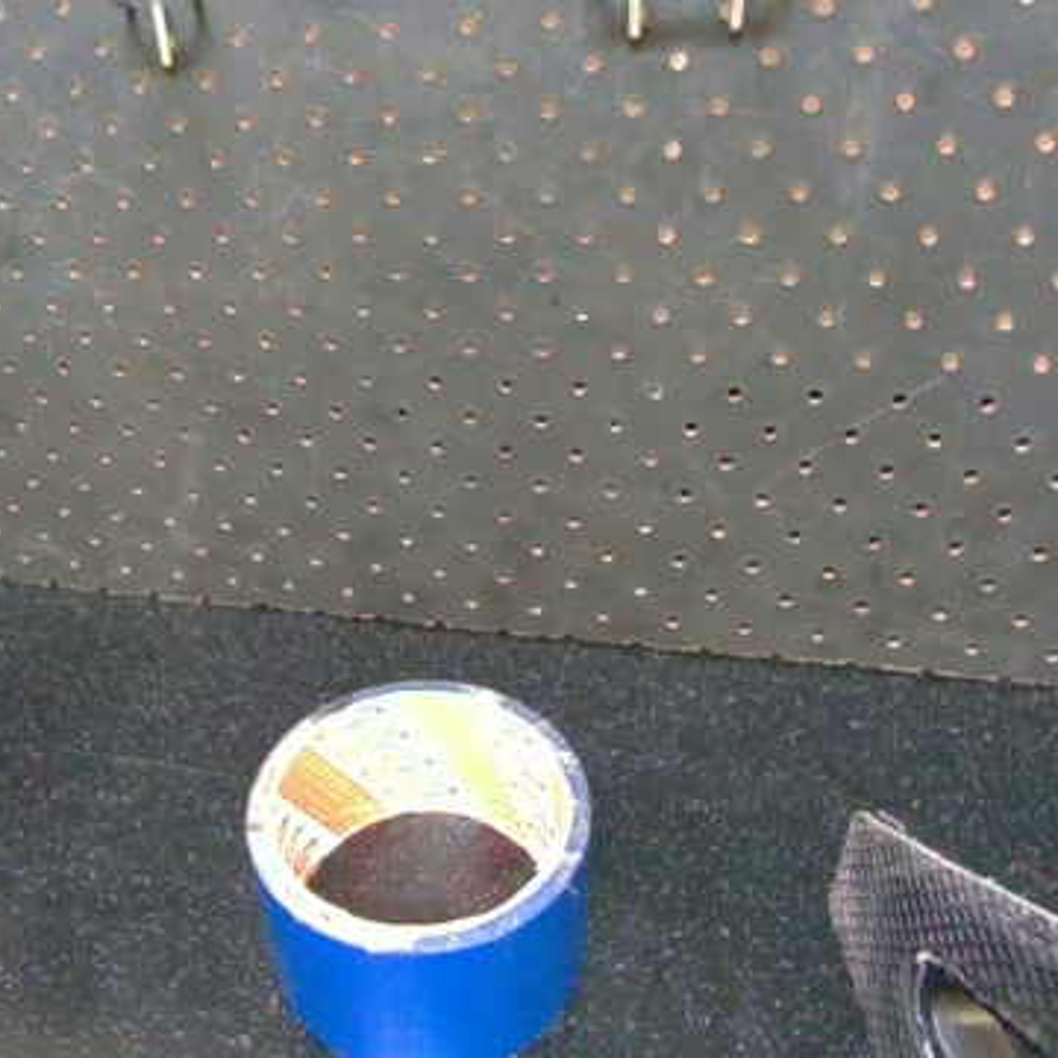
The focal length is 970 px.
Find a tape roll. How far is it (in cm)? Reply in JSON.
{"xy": [421, 971], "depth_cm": 21.5}
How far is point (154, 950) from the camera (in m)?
0.272
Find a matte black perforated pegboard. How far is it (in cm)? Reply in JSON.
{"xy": [783, 339], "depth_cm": 31.6}
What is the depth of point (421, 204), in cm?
32.8
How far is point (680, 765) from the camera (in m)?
0.323
